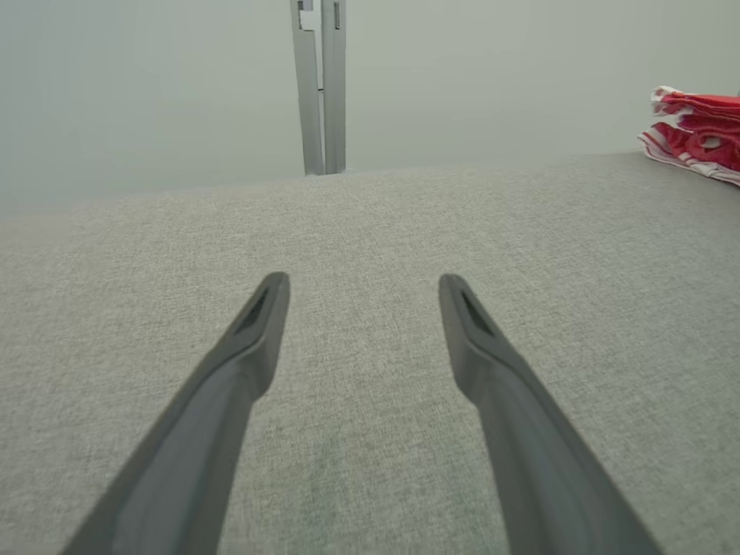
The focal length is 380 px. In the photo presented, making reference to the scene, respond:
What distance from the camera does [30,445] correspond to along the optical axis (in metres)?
0.14

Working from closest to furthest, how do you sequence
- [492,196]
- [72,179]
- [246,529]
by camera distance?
1. [246,529]
2. [492,196]
3. [72,179]

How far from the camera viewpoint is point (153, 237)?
10.17 inches

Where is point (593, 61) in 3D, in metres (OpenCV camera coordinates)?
(0.426, -0.414, 0.708)

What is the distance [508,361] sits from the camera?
8.3 centimetres

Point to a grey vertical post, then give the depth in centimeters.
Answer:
(320, 85), 59.6 centimeters

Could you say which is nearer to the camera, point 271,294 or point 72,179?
point 271,294

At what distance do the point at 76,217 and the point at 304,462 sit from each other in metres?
0.28

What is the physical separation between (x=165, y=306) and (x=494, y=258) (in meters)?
0.20

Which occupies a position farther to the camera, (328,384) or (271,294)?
(328,384)

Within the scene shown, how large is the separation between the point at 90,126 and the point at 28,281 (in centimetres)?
44.1

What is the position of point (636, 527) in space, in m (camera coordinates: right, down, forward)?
(0.038, 0.036, 0.054)

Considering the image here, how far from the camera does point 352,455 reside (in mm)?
146

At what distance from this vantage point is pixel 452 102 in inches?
26.69

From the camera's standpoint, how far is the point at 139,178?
0.60m

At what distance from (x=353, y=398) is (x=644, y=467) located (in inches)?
4.59

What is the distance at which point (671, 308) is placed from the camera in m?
0.21

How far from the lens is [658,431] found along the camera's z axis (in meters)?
0.16
